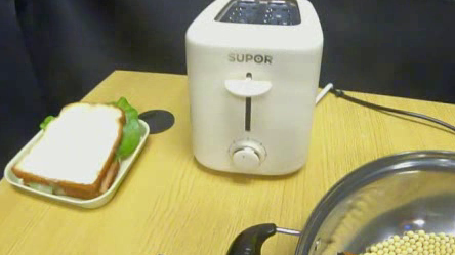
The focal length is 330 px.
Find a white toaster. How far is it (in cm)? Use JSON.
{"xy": [255, 32], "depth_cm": 26.2}
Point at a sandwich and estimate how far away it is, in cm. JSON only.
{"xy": [69, 165], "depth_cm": 26.7}
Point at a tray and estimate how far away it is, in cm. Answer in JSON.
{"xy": [123, 165], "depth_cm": 30.7}
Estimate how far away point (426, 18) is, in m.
0.52
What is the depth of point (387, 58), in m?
0.57
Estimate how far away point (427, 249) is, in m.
0.24
